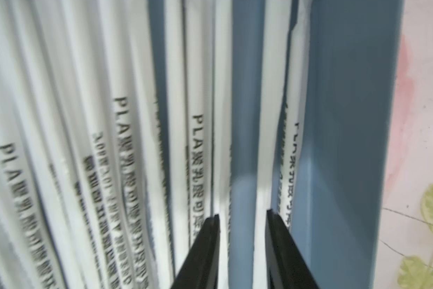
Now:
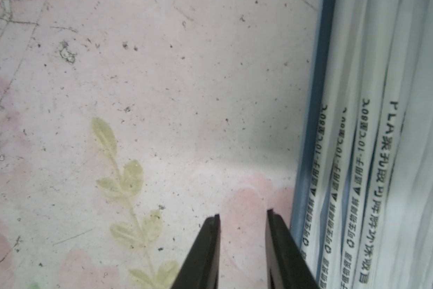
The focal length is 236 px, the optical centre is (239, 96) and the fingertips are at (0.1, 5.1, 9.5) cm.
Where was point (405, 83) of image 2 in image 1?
[12, 122]
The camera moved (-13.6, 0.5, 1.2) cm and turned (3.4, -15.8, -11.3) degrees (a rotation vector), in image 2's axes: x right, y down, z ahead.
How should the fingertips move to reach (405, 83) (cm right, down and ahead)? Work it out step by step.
Same point in image 1: (12, 122)
Lens distortion: small
Corrected for the turn = (12, 122) rotated by (-3.4, 15.8, 11.3) degrees = (111, 99)
Parallax in x = 111 − 405 = -294 px
Pixels from centre = 111 − 239 = -128 px
Depth = (focal length × move right − pixels from centre × move ahead) ÷ parallax = (236 × (-13.6) − (-128) × 1.2) ÷ (-294) = (-3209.6 − (-153.6)) ÷ (-294) = -3056 ÷ (-294) = 10.4 cm
Right of the camera = (x − centre x) × depth ÷ focal length = (405 − 239) × 10.4 ÷ 236 = 7.3 cm
Down from the camera = (y − centre y) × depth ÷ focal length = (83 − 96) × 10.4 ÷ 236 = -0.6 cm
Offset = (right, down, depth) − fingertips = (7.3, -0.6, 10.4) − (0.1, 5.1, 9.5) = (7.2, -5.7, 0.9) cm
If I closed now, would that point be between the fingertips? no
